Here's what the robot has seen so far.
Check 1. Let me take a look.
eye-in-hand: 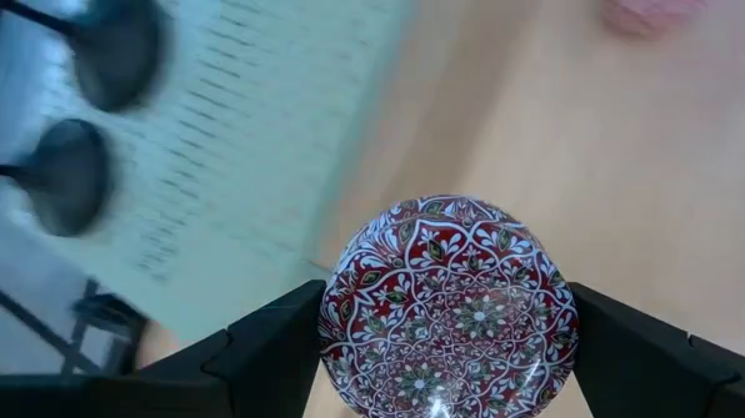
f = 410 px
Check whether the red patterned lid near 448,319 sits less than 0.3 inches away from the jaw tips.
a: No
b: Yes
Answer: a
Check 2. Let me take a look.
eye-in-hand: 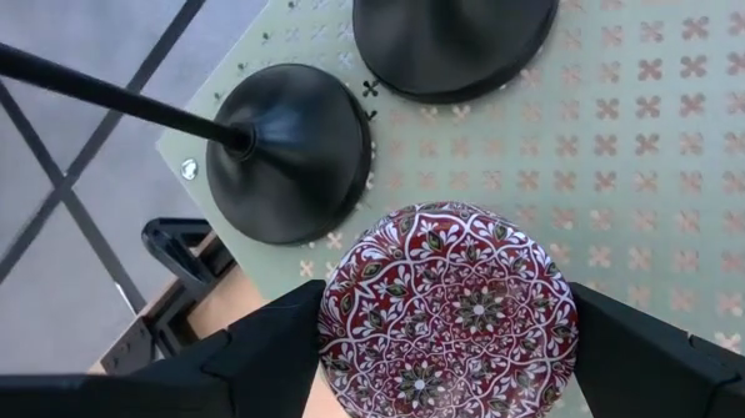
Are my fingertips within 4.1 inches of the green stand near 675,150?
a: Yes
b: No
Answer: a
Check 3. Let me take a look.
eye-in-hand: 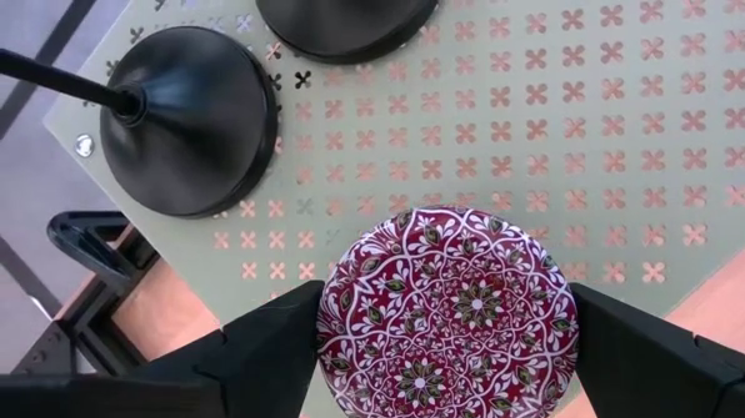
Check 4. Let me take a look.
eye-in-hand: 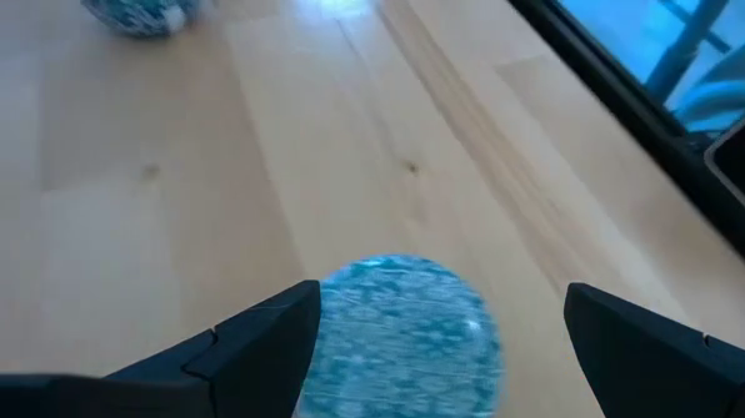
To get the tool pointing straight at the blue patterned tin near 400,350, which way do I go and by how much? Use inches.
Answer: Left 0.4 inches, down 0.6 inches.
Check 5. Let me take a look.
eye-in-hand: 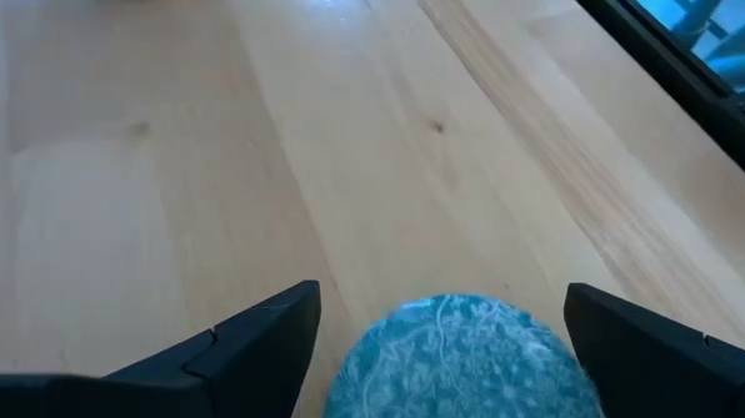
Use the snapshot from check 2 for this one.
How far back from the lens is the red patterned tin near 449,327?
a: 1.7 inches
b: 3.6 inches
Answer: b
